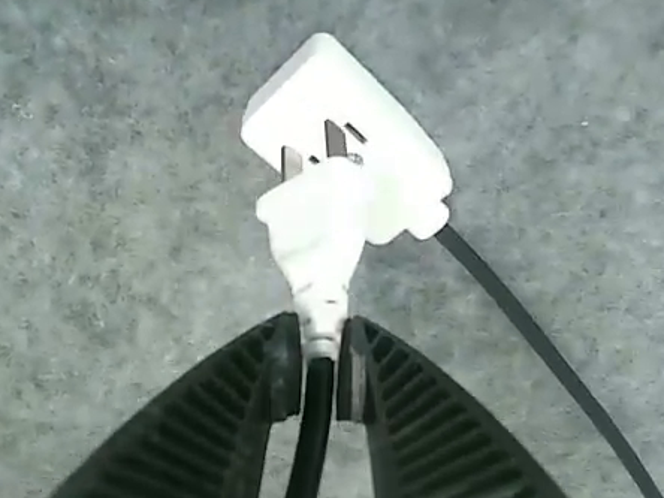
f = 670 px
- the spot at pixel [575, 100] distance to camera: 0.169 meters
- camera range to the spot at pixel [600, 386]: 0.210 meters
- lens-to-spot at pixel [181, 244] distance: 0.197 meters
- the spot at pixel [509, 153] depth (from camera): 0.177 meters
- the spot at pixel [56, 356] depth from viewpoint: 0.219 meters
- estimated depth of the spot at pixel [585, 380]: 0.210 meters
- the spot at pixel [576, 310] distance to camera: 0.198 meters
